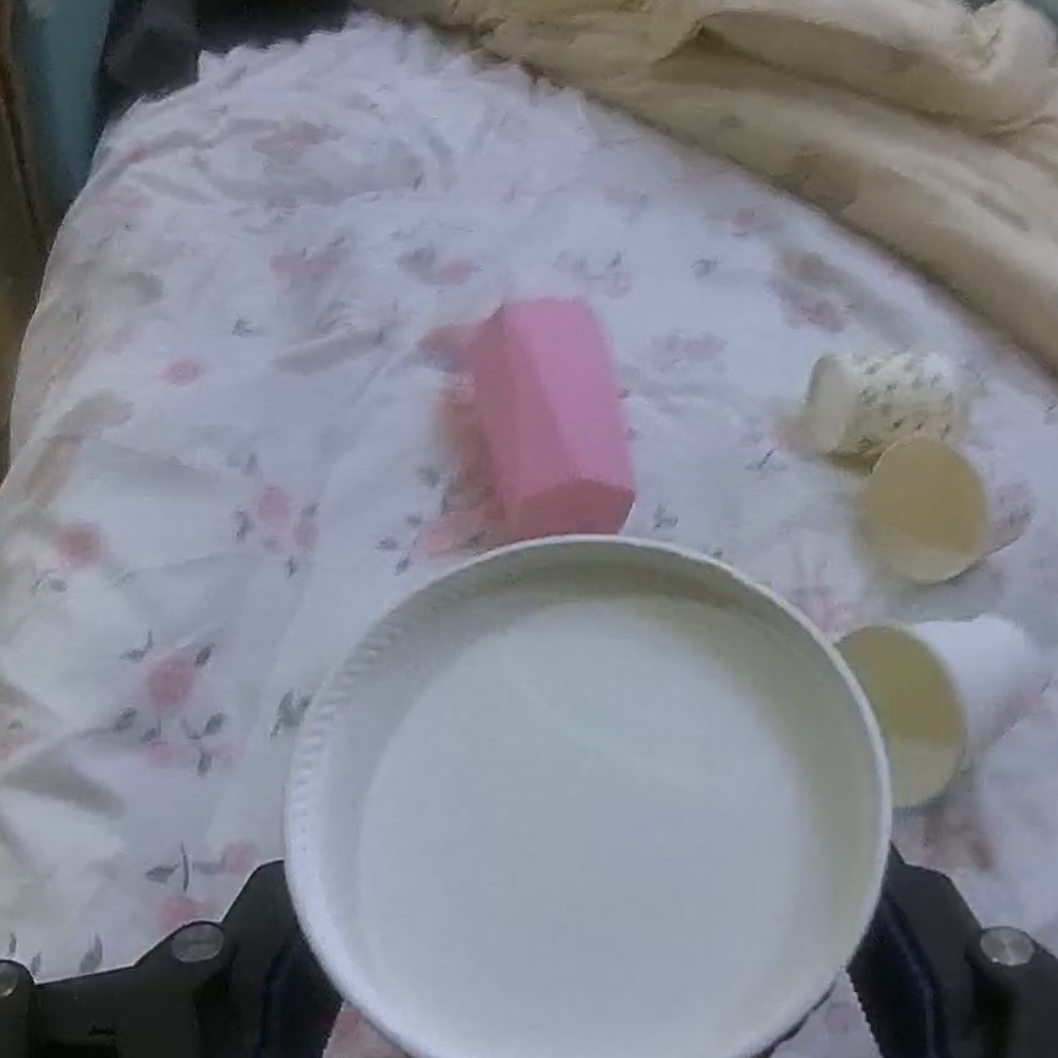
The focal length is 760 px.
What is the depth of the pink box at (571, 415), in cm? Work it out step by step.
Physical size ≈ 5.8 cm
Edge pixels: (482, 431), (620, 407)
Apparent size = sqrt((620 - 482)^2 + (431 - 407)^2) = 140 px
Distance = focal length * physical size / apparent size = 760 * 5.8 / 140 = 31.5 cm
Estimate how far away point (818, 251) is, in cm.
47.7
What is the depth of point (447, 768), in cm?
8.5
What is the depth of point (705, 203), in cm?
49.8
